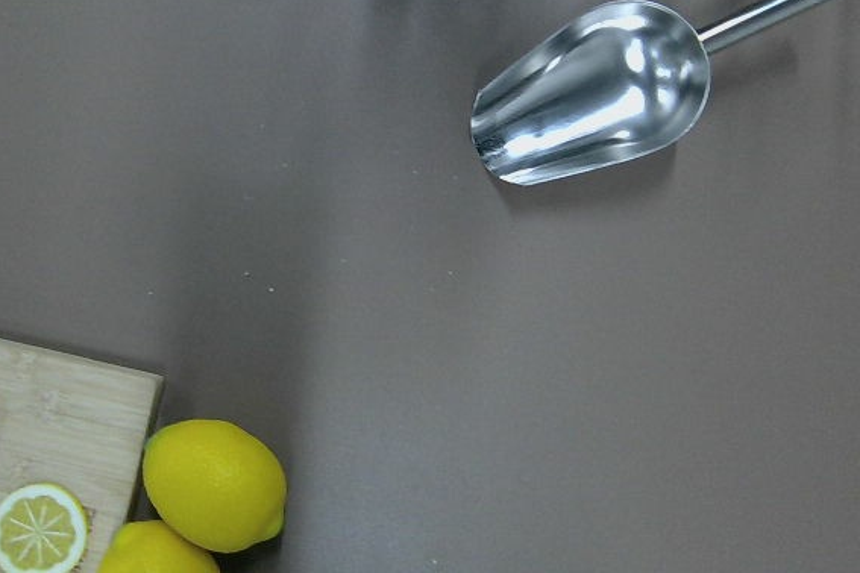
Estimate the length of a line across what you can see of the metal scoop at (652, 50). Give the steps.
Real size ≈ 8.9 cm
Edge pixels: (627, 0), (690, 126)
Size in the image = √((690 - 627)² + (126 - 0)²) = 141 px
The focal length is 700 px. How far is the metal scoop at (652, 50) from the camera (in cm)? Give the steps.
Distance = focal length × real size / size in the image = 700 × 8.9 / 141 = 44.2 cm
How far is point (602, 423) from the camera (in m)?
0.450
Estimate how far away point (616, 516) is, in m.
0.443
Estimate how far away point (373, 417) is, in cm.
45.1
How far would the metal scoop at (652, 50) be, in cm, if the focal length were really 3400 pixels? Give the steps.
Distance = focal length × real size / size in the image = 3400 × 8.9 / 141 = 214.6 cm
